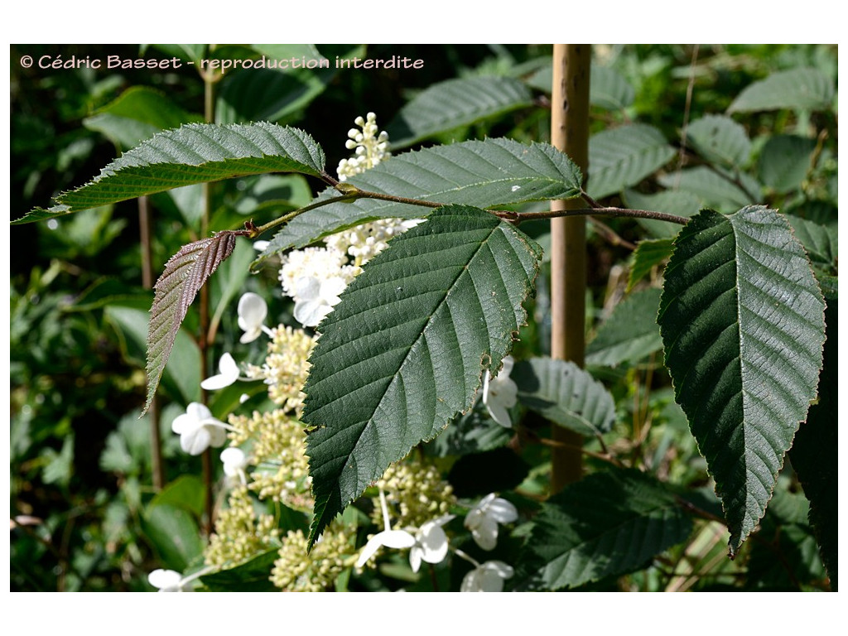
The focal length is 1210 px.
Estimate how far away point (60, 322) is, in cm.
89.6
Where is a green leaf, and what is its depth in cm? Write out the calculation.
Position in the image: (742, 349)
Edges: (734, 552), (739, 211)
Size in the image = √((739 - 734)² + (552 - 211)²) = 341 px
Real size ≈ 11.2 cm
Distance from the camera = focal length · real size / size in the image = 1210 · 11.2 / 341 = 39.7 cm
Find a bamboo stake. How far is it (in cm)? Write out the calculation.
Position in the image: (570, 238)
Edges: (561, 489), (570, 44)
Size in the image = √((570 - 561)² + (489 - 44)²) = 445 px
Real size ≈ 20.3 cm
Distance from the camera = focal length · real size / size in the image = 1210 · 20.3 / 445 = 55.2 cm
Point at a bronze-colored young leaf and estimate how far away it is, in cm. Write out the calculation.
Position in the image: (180, 296)
Edges: (142, 414), (218, 233)
Size in the image = √((218 - 142)² + (414 - 233)²) = 196 px
Real size ≈ 6.7 cm
Distance from the camera = focal length · real size / size in the image = 1210 · 6.7 / 196 = 41.4 cm
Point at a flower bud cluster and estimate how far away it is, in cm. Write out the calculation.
Position in the image: (277, 456)
Edges: (255, 411), (301, 508)
Size in the image = √((301 - 255)² + (508 - 411)²) = 107 px
Real size ≈ 4.5 cm
Distance from the camera = focal length · real size / size in the image = 1210 · 4.5 / 107 = 50.9 cm
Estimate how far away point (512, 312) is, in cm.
40.3
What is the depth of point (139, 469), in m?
0.795
